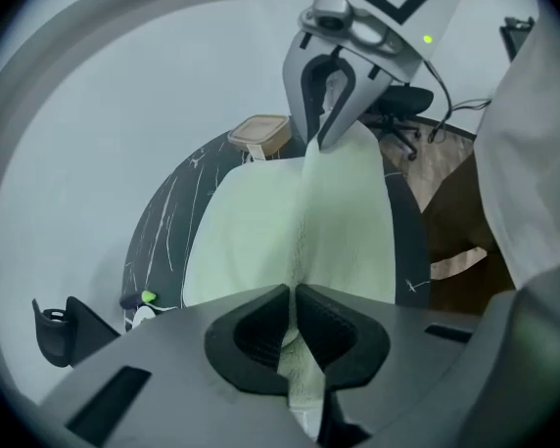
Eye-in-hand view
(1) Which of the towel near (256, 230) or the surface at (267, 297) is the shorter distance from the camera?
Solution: surface at (267, 297)
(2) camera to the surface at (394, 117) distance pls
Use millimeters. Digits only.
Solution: 878
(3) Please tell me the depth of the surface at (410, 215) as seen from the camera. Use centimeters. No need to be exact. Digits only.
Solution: 16
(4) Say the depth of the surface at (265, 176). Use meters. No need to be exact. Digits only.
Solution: 0.28
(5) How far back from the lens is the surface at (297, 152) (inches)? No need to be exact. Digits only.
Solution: 11
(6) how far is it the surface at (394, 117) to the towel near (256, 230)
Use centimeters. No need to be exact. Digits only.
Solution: 151
